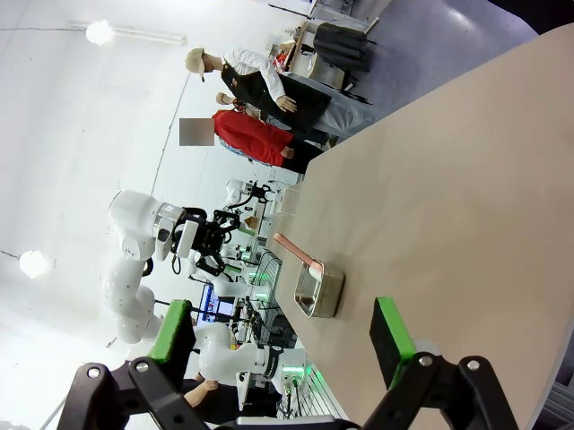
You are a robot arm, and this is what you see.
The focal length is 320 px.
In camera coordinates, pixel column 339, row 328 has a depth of 649 millimeters.
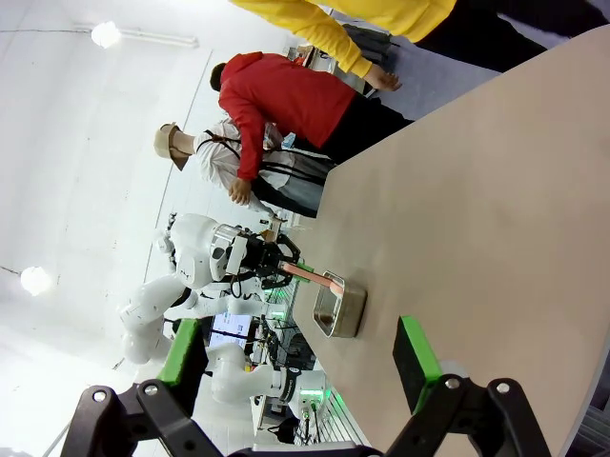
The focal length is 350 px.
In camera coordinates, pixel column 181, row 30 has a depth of 4132 millimeters.
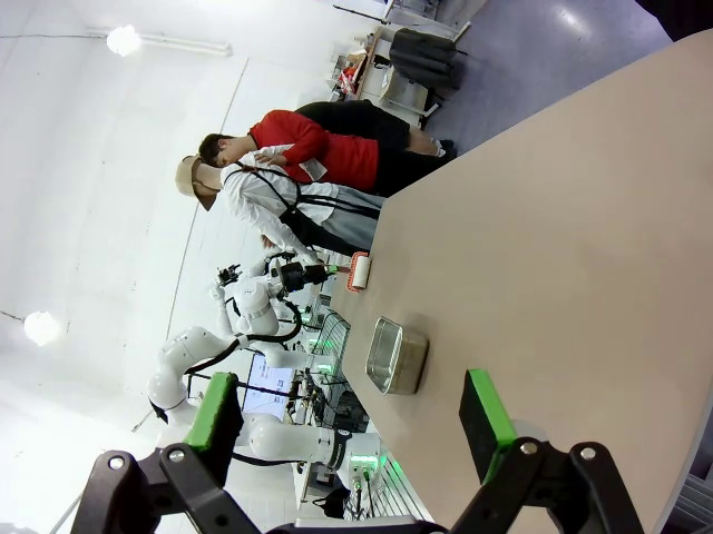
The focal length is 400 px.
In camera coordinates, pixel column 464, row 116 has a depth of 3128 millimeters.
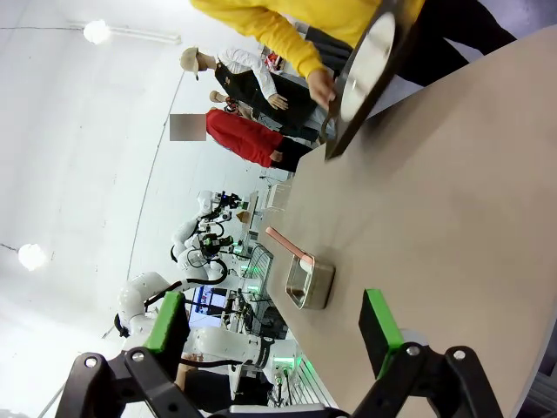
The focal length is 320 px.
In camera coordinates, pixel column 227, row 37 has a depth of 4284 millimeters.
